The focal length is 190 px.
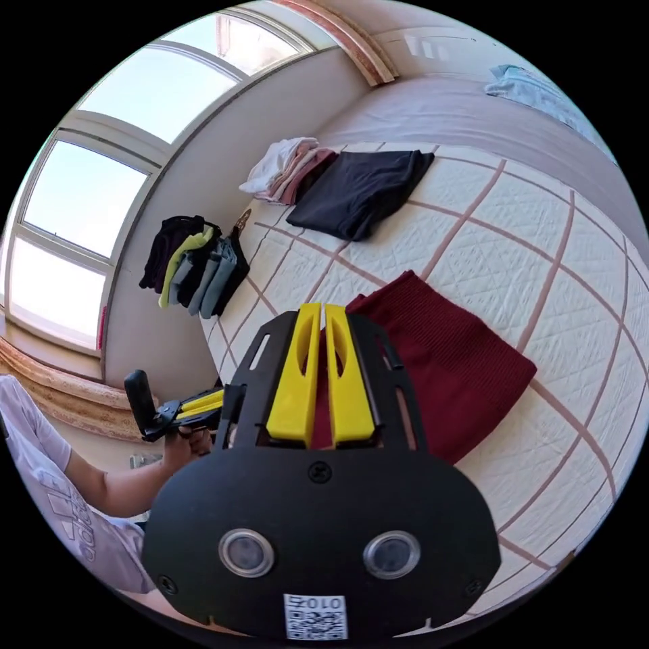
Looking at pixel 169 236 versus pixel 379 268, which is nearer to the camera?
pixel 379 268

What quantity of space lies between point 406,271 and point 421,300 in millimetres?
50

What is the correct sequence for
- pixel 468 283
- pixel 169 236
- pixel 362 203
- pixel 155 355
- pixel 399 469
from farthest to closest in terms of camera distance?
pixel 155 355
pixel 169 236
pixel 362 203
pixel 468 283
pixel 399 469

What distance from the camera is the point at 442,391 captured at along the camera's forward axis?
0.601ft

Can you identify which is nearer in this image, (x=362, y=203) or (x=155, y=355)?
(x=362, y=203)

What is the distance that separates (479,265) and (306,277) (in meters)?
0.315

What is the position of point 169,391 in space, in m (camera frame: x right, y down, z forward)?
(-1.164, 0.455, 1.087)

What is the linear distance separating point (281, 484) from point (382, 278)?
293mm

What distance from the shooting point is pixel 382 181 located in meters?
0.294

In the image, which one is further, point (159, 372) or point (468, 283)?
point (159, 372)

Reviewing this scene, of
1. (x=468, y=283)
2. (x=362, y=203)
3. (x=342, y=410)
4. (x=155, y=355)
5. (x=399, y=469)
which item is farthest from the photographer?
(x=155, y=355)

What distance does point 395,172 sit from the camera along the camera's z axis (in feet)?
0.968

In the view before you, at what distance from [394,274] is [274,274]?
30.9cm

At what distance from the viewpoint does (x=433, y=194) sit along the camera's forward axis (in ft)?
0.858

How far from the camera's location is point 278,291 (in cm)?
42.8

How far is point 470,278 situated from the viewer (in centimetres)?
20.7

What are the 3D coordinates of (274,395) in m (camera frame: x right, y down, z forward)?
(-0.020, 0.025, 0.070)

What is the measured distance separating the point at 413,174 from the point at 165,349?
141.7cm

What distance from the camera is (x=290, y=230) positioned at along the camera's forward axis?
0.470m

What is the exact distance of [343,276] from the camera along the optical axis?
1.072ft

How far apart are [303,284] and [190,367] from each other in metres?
1.200

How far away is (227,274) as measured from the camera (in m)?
0.532

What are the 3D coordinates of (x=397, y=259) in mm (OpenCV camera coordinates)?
(118, -114, 278)
